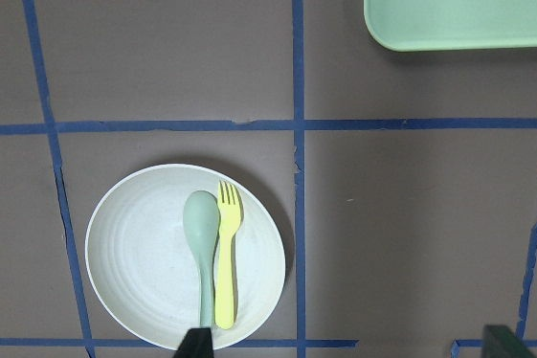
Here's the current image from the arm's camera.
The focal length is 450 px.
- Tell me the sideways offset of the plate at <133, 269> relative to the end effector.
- Left: 8.1 in
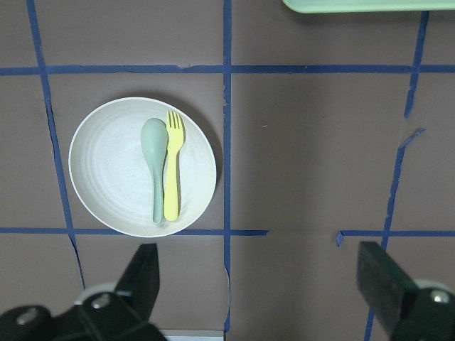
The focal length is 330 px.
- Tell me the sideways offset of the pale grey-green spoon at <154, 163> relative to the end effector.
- Left: 4.9 in
